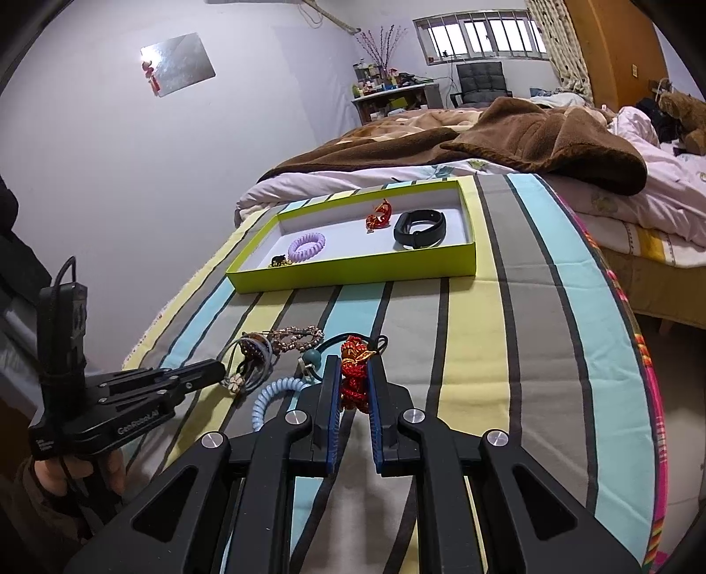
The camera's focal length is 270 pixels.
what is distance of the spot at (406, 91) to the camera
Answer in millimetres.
1965 mm

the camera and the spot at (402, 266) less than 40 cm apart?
Yes

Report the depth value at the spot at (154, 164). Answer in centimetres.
96.6 cm

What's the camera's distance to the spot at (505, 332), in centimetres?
17.1 cm

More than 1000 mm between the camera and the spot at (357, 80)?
Yes

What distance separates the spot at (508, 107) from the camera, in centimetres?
53.4 cm

